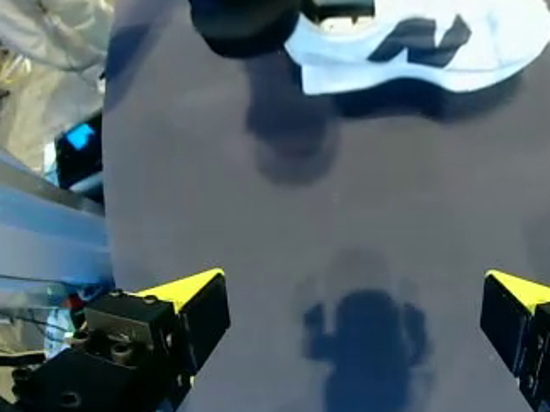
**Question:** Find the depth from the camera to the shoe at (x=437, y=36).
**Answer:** 26.1 cm

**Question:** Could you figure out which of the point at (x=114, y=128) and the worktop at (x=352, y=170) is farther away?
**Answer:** the point at (x=114, y=128)

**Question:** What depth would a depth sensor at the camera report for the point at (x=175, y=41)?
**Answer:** 49.2 cm

